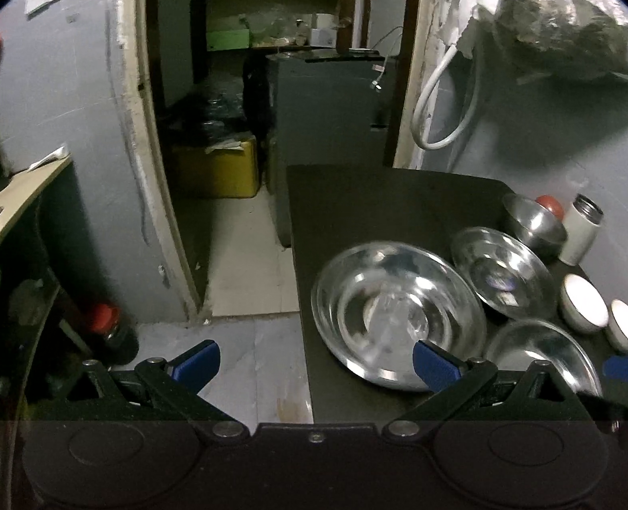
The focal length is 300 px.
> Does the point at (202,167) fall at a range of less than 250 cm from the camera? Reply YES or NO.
YES.
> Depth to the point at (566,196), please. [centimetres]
Depth: 40.0 cm.
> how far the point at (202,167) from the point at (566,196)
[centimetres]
They're about 162.7 cm apart.
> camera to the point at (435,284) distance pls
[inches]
11.9 in.
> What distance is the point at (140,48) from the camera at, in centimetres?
50.4 cm.
